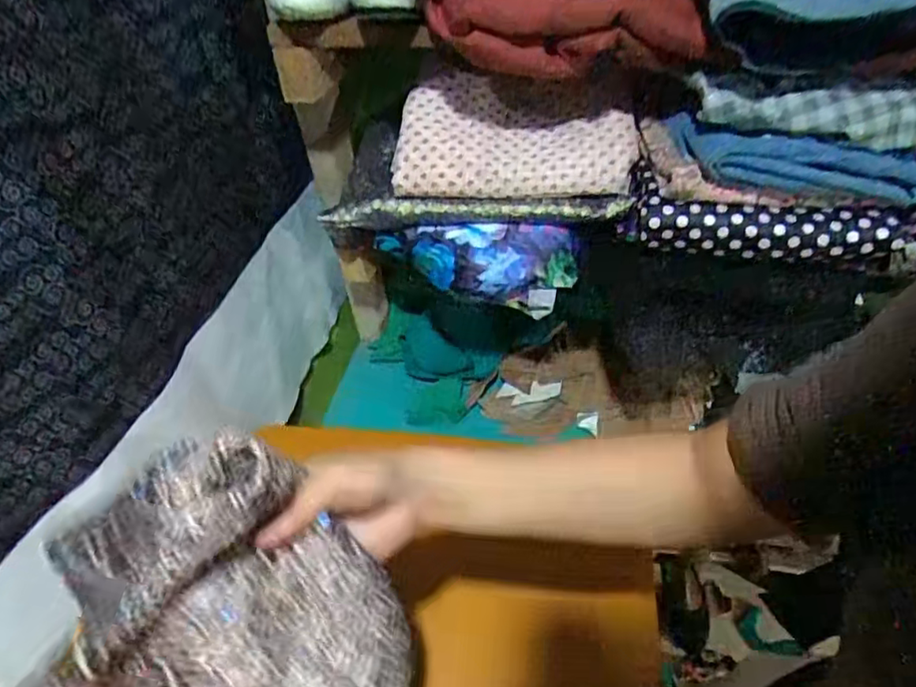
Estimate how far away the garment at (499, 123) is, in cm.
67.5
